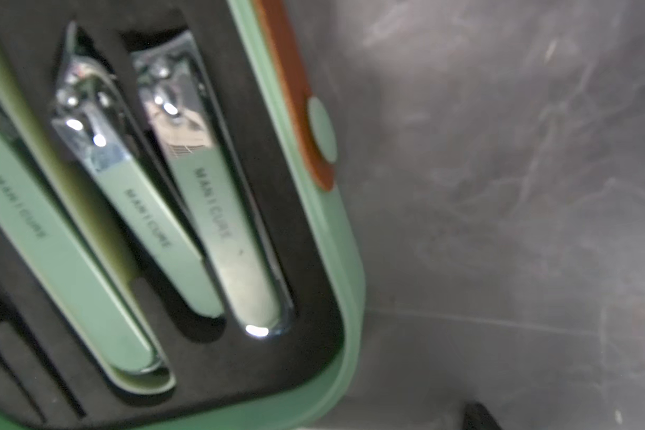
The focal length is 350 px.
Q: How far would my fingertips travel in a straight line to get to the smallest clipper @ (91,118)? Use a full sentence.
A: Measured from the fingertips, the smallest clipper @ (91,118) is 0.090m away.
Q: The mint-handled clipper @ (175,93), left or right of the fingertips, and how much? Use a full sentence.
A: The TCP must translate sideways to align with the mint-handled clipper @ (175,93), by 0.033m to the left.
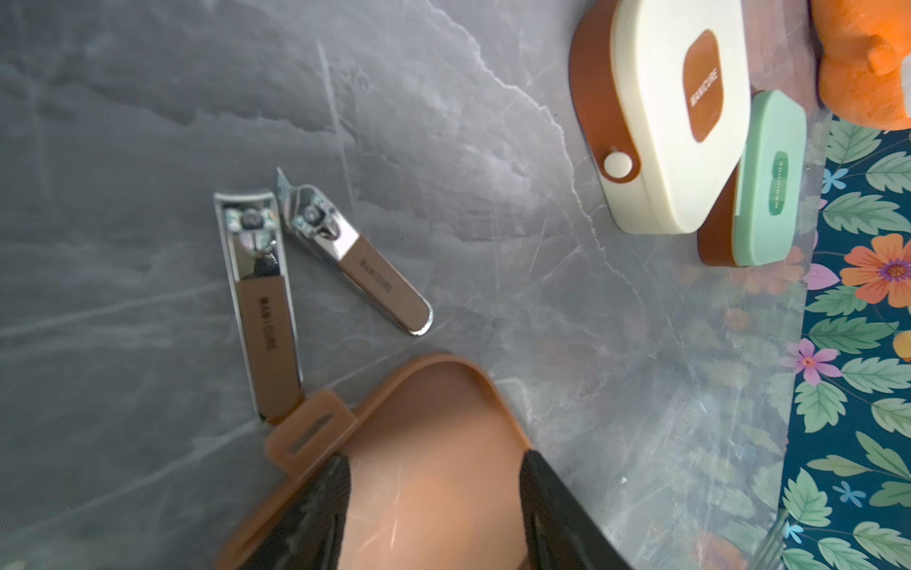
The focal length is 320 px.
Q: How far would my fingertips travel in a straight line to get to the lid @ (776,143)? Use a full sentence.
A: Measured from the fingertips, the lid @ (776,143) is 0.284m away.
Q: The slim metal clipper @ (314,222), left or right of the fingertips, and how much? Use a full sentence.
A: The TCP must translate sideways to align with the slim metal clipper @ (314,222), by 0.032m to the left.
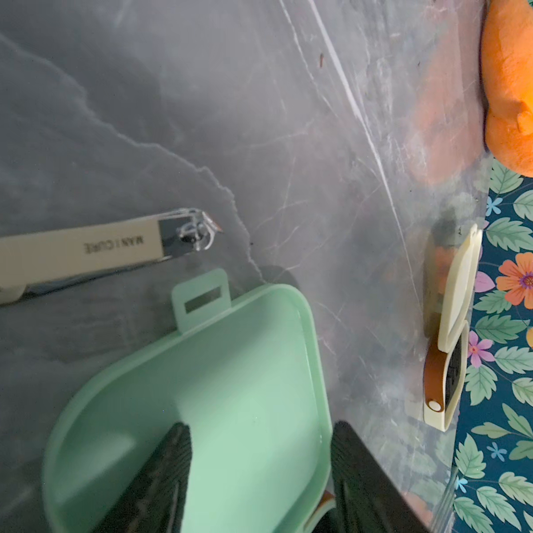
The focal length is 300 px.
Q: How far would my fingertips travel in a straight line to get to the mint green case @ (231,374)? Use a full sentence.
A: Measured from the fingertips, the mint green case is 0.027m away.
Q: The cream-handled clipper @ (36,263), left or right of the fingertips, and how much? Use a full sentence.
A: The TCP must translate sideways to align with the cream-handled clipper @ (36,263), by 0.054m to the left.
